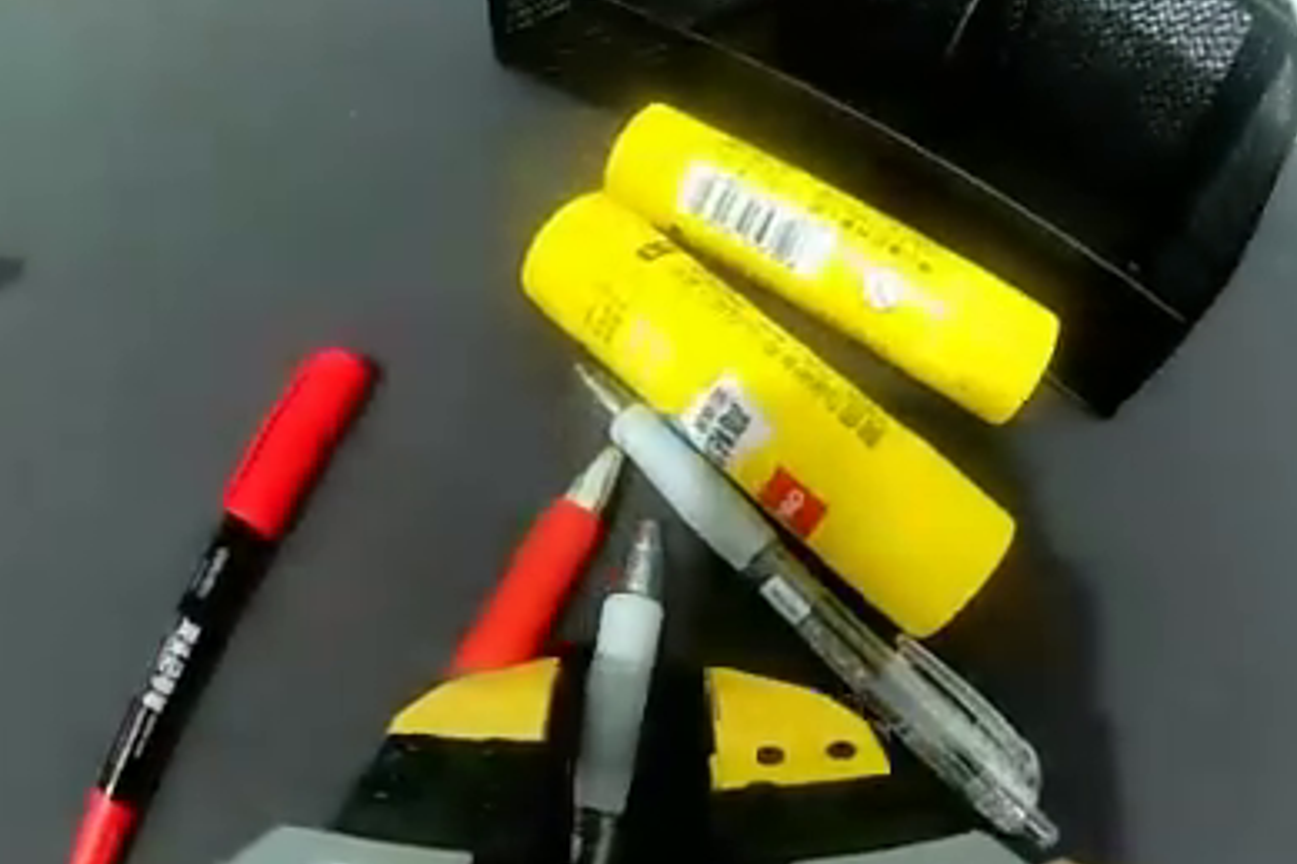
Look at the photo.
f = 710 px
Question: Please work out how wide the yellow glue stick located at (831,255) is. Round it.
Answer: roughly 1 inch

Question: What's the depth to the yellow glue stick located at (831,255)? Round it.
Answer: roughly 6 inches

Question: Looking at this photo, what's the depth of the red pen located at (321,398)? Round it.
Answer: roughly 5 inches

